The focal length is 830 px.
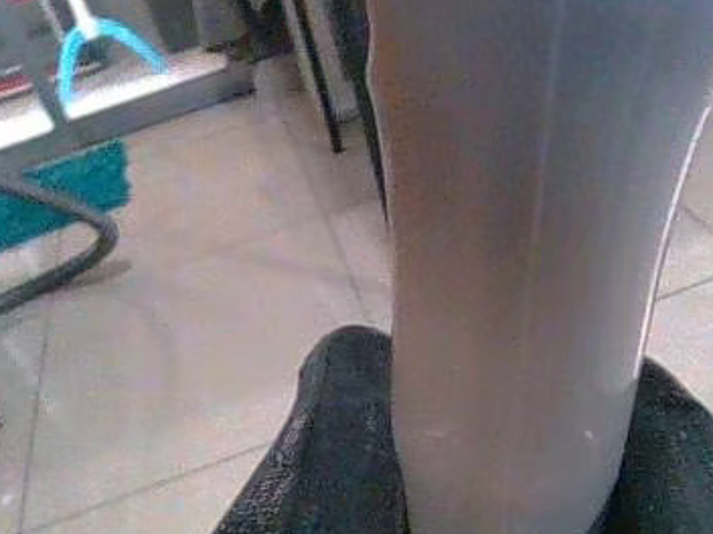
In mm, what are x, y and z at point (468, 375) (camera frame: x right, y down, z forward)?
(8, 8, 58)

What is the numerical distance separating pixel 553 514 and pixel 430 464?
0.035 ft

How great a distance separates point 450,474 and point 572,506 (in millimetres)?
11

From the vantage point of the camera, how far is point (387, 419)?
0.069 meters

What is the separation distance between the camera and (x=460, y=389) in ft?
0.195

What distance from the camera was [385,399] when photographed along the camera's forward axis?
7.1 centimetres

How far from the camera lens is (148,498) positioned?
994 mm

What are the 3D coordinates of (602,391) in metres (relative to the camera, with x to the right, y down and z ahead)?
(0.018, 0.009, 0.060)

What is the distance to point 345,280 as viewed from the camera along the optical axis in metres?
1.230

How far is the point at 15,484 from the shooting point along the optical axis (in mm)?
1078

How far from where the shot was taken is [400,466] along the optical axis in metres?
0.066

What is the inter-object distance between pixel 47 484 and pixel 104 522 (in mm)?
123

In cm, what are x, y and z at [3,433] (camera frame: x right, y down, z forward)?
(-48.3, 23.1, 116.5)

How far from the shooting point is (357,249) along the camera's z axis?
4.210 ft

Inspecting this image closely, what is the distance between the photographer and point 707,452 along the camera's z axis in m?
0.069
